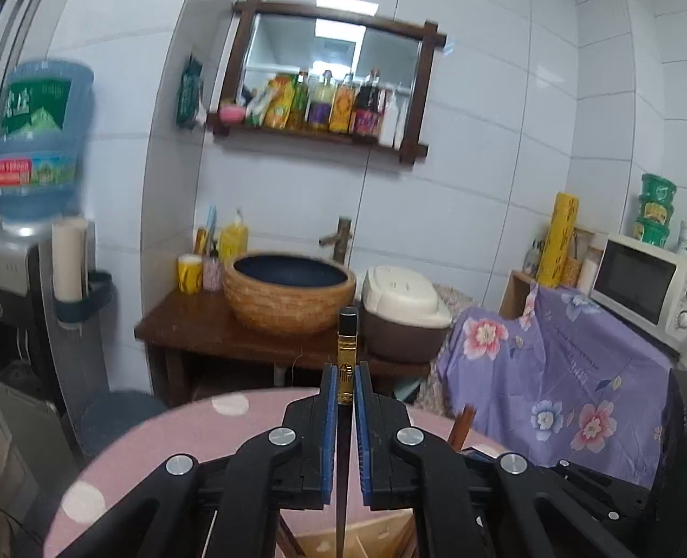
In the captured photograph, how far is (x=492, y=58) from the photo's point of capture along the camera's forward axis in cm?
101.8

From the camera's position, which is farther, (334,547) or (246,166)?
(246,166)

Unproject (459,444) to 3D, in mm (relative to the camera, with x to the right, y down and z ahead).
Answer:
(100, 142, 249)

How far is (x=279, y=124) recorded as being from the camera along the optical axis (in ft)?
3.212

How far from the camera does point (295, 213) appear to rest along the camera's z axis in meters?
1.158

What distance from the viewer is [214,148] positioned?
106.2 centimetres

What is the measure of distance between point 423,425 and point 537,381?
55.5 centimetres

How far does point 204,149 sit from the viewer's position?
41.65 inches

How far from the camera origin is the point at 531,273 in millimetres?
1222

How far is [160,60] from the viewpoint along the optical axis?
0.608 m

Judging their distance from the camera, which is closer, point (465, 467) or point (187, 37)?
point (465, 467)

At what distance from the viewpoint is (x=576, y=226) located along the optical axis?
1.032 m

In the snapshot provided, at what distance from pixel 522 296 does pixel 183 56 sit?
4.782 ft

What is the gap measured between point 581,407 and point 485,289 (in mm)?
674

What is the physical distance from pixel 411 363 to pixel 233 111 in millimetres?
940

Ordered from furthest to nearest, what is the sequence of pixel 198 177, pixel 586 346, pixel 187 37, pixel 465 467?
1. pixel 198 177
2. pixel 586 346
3. pixel 187 37
4. pixel 465 467

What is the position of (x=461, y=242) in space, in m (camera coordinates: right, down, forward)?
(0.461, -0.143, 1.243)

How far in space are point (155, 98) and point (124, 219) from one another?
320 millimetres

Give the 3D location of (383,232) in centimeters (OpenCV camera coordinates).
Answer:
(14.8, -17.2, 120.7)

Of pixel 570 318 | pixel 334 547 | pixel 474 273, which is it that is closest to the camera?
pixel 334 547

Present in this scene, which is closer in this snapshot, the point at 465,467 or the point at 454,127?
the point at 465,467

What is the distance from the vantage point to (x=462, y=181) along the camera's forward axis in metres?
1.170

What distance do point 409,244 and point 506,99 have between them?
2.399 ft
